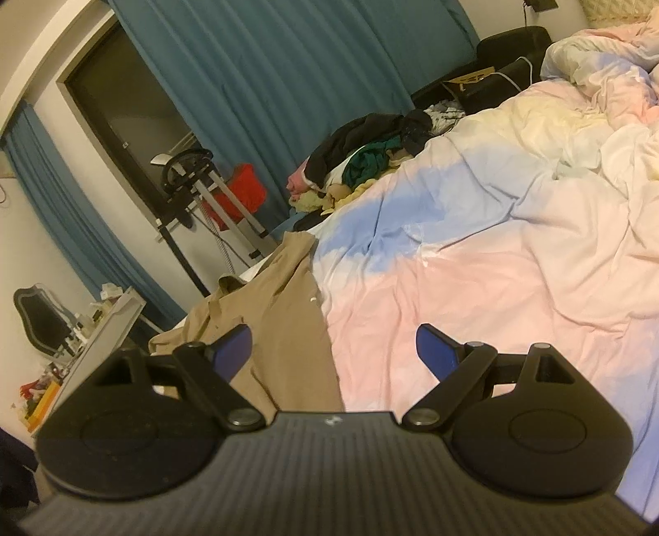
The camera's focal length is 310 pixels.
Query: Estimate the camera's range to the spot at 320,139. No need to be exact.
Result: It's roughly 161 cm from the lens.
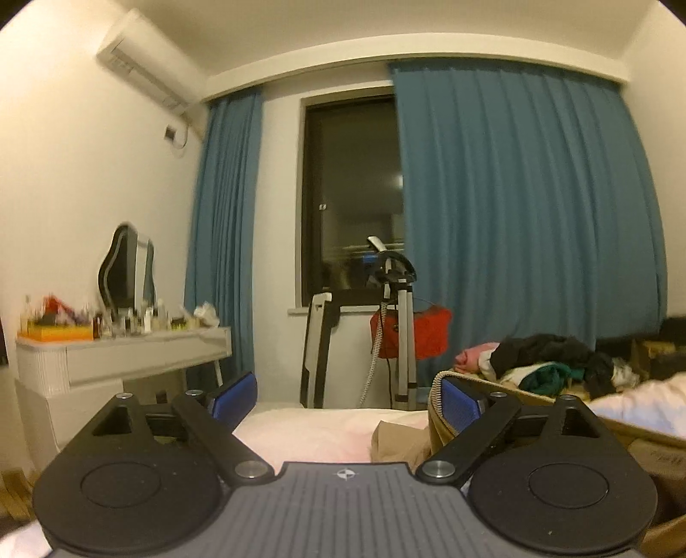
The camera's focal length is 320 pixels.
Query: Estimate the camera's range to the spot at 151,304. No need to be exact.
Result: It's roughly 155 cm from the lens.
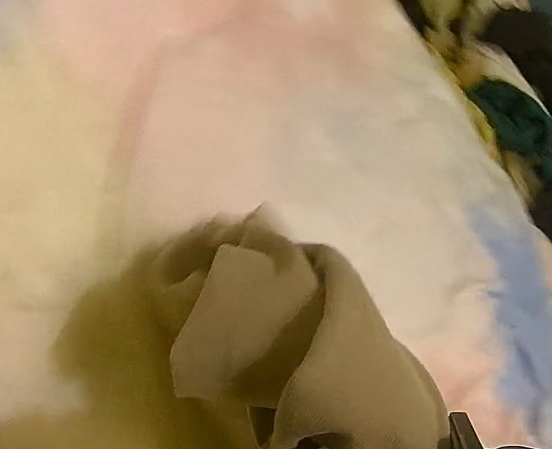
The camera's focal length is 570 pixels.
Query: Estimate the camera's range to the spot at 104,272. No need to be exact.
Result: It's roughly 25 cm from the lens.
